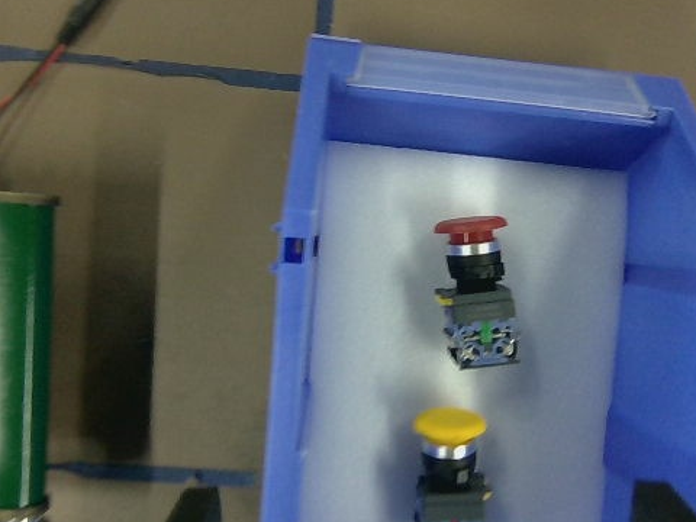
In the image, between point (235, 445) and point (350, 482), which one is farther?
point (235, 445)

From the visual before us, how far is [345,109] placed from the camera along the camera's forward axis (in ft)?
1.19

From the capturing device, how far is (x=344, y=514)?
1.330 ft

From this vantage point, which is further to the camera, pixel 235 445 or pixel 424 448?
pixel 235 445

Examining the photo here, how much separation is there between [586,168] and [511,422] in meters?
0.16

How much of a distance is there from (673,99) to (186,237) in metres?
0.30

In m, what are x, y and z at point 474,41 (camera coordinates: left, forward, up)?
(-0.081, 0.426, 0.140)

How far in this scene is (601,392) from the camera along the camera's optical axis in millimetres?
408

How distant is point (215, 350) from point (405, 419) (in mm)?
125

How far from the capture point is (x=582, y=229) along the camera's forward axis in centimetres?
40.6

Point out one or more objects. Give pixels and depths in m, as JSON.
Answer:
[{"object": "red-capped button", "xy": [474, 287], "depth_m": 0.369}, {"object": "yellow-capped button", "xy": [454, 482], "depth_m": 0.375}]

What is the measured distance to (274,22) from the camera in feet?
1.40

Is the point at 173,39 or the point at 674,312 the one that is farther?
the point at 173,39

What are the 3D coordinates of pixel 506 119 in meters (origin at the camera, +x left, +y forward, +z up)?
(-0.085, 0.357, 0.076)

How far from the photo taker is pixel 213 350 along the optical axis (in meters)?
0.42

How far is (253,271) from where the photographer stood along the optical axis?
16.82 inches

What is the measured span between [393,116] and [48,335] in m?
0.21

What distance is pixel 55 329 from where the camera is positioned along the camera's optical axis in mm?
421
